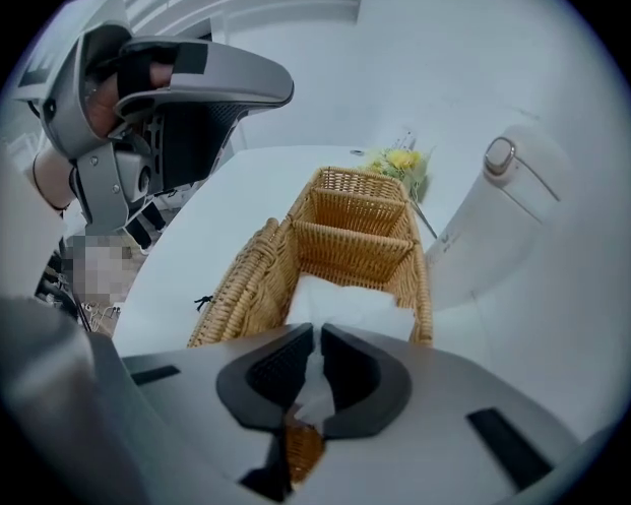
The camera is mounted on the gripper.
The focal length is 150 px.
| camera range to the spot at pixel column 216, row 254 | 0.23 metres |
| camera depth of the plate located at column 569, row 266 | Can't see any plate |
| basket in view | Yes |
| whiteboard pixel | No whiteboard in this image |
